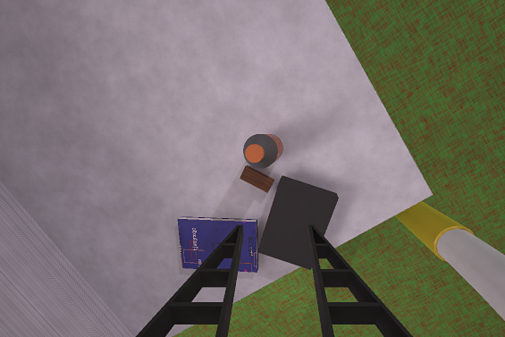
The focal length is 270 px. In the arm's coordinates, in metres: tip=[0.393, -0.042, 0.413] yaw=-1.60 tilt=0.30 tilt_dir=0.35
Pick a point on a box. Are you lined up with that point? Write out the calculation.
Box: at (295, 219)
Where the gripper would land: (298, 162)
Gap right in the picture ~ -0.003 m
Gap up in the picture ~ -0.121 m
Picture right, in the arm's axes = (cos(yaw), sin(yaw)) = (cos(-1.60), sin(-1.60)) = (-0.029, -1.000)
Picture up, in the arm's axes = (-sin(yaw), cos(yaw)) = (1.000, -0.029)
Move = gap right * picture right + gap up * picture up = -0.003 * (-0.029, -1.000) + (-0.121) * (1.000, -0.029) = (-0.121, 0.007) m
Target = tip + move = (0.393, -0.042) + (-0.121, 0.007) = (0.272, -0.035) m
Distance to move = sqrt((-0.121)**2 + 0.007**2) = 0.121 m
Lined up (within 0.02 m)? 0.121 >= 0.02, so no
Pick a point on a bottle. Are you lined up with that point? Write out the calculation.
Bottle: at (262, 150)
Where the gripper would land: (298, 162)
Gap right in the picture ~ -0.055 m
Gap up in the picture ~ 0.036 m
Picture right, in the arm's axes = (cos(yaw), sin(yaw)) = (cos(-1.60), sin(-1.60)) = (-0.029, -1.000)
Picture up, in the arm's axes = (-sin(yaw), cos(yaw)) = (1.000, -0.029)
Move = gap right * picture right + gap up * picture up = -0.055 * (-0.029, -1.000) + 0.036 * (1.000, -0.029) = (0.038, 0.054) m
Target = tip + move = (0.393, -0.042) + (0.038, 0.054) = (0.431, 0.012) m
Distance to move = sqrt(0.038**2 + 0.054**2) = 0.066 m
Lined up (within 0.02 m)? 0.066 >= 0.02, so no
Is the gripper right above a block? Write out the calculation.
Block: at (256, 179)
Where the gripper would land: (298, 162)
Gap right in the picture ~ -0.094 m
Gap up in the picture ~ -0.038 m
Picture right, in the arm's axes = (cos(yaw), sin(yaw)) = (cos(-1.60), sin(-1.60)) = (-0.029, -1.000)
Picture up, in the arm's axes = (-sin(yaw), cos(yaw)) = (1.000, -0.029)
Move = gap right * picture right + gap up * picture up = -0.094 * (-0.029, -1.000) + (-0.038) * (1.000, -0.029) = (-0.035, 0.095) m
Target = tip + move = (0.393, -0.042) + (-0.035, 0.095) = (0.358, 0.053) m
Distance to move = sqrt((-0.035)**2 + 0.095**2) = 0.101 m
Lined up (within 0.02 m)? 0.101 >= 0.02, so no
